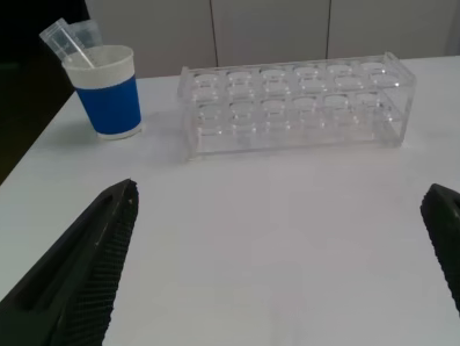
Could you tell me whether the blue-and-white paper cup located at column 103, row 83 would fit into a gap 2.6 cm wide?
No.
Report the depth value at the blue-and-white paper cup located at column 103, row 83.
About 40.5 cm.
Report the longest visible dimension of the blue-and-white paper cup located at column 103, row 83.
About 10.7 cm.
